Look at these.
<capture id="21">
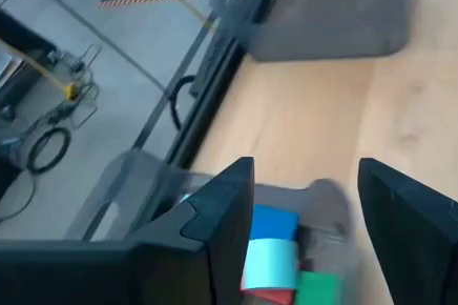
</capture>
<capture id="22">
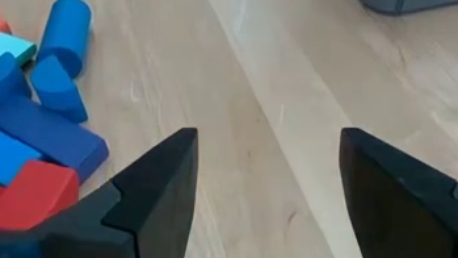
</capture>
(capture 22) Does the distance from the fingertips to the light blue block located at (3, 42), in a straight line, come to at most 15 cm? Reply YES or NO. NO.
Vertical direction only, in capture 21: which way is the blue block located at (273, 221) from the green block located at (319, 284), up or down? up
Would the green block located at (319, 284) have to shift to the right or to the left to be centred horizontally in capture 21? left
